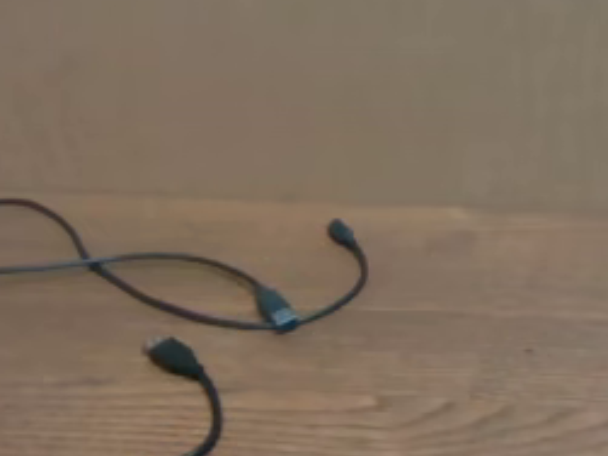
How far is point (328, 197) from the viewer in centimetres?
65.4

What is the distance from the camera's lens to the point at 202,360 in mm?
456

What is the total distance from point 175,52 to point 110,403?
0.311 metres

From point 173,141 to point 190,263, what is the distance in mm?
142

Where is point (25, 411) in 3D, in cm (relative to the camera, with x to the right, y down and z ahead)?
(-13.8, 9.4, 42.8)

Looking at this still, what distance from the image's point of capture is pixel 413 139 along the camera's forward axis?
615 millimetres

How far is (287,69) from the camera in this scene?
2.045 feet

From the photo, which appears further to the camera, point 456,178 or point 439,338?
point 456,178

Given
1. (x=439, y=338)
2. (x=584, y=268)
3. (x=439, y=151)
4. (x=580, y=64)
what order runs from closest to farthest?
(x=439, y=338) < (x=584, y=268) < (x=580, y=64) < (x=439, y=151)

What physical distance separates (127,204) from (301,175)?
14.2cm

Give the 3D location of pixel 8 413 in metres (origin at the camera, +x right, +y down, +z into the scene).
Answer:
(-0.146, 0.095, 0.429)

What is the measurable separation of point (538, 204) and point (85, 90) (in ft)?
1.205

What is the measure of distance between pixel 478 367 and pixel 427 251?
0.497 ft

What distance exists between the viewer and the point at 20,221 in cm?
66.4

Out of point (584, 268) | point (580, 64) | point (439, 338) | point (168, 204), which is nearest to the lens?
point (439, 338)

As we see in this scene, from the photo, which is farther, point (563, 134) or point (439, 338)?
point (563, 134)

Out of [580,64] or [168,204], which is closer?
[580,64]

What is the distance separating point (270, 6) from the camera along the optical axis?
23.94 inches

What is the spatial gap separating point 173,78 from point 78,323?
228 mm

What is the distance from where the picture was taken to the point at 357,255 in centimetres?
55.3

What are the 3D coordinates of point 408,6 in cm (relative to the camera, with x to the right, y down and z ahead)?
(7.6, -15.8, 57.7)

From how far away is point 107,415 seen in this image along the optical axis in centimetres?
41.7

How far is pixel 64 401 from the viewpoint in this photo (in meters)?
0.433
